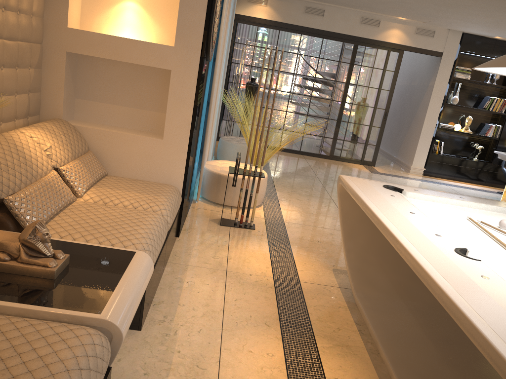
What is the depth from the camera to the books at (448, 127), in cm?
826.4
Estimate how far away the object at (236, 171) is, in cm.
393.2
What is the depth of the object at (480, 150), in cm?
844.1
